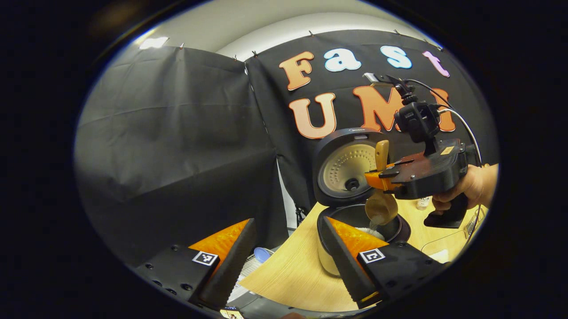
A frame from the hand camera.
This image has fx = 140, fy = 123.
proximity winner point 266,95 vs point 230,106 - point 230,106
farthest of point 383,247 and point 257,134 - point 257,134
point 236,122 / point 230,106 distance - 138 millimeters
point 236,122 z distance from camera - 818 millimeters
